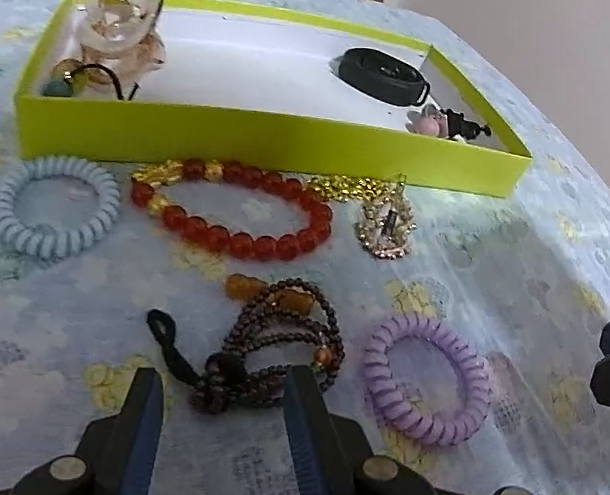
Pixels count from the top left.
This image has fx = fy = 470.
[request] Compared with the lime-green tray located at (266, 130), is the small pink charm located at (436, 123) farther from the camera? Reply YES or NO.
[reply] YES.
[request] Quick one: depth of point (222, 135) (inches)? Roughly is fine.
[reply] About 8 in.
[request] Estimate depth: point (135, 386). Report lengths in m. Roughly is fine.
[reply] About 0.10 m.
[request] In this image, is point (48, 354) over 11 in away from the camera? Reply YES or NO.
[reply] NO.
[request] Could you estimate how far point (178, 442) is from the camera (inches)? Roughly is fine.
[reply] About 5 in.
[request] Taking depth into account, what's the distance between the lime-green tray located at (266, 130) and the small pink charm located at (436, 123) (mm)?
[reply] About 133 mm.
